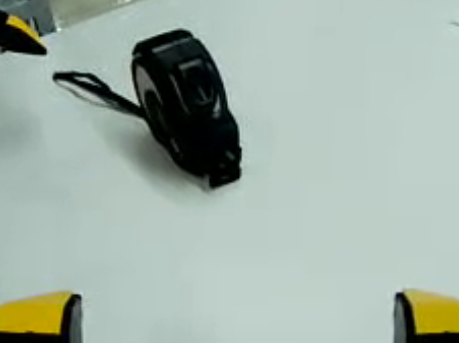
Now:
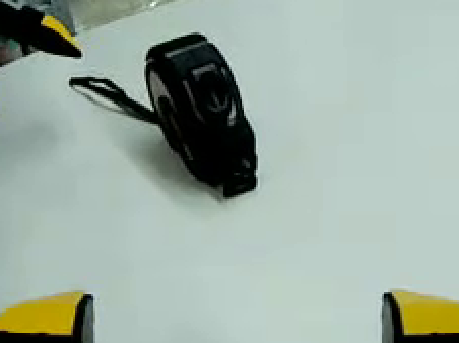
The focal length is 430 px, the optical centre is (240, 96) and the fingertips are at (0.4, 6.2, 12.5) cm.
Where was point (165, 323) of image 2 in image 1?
[154, 316]
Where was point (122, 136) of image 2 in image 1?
[107, 130]
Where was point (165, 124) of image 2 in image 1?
[151, 118]
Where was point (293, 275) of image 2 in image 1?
[279, 265]
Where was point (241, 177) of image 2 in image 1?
[226, 169]
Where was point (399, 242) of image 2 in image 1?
[382, 235]
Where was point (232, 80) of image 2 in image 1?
[217, 74]
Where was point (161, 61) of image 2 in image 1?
[148, 56]
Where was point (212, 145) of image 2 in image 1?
[198, 138]
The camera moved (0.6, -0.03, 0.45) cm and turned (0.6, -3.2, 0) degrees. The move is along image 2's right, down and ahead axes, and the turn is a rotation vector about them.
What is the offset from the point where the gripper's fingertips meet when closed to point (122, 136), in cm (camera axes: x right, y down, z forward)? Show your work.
Match in image 1: (107, 130)
Lens distortion: too large to triangulate
Depth ≈ 35.3 cm
Right of the camera ≈ -9.9 cm
Down from the camera ≈ 3.4 cm
Offset = (right, down, depth) - fingertips = (-9.9, 3.4, 35.3) - (0.4, 6.2, 12.5) = (-10.3, -2.8, 22.8) cm
Between the fingers? no
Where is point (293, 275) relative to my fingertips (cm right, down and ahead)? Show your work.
Match in image 1: (279, 265)
Lens distortion: too large to triangulate
Depth ≈ 21.0 cm
Right of the camera ≈ 2.8 cm
Down from the camera ≈ 9.3 cm
Offset = (right, down, depth) - fingertips = (2.8, 9.3, 21.0) - (0.4, 6.2, 12.5) = (2.4, 3.1, 8.5) cm
Between the fingers? no
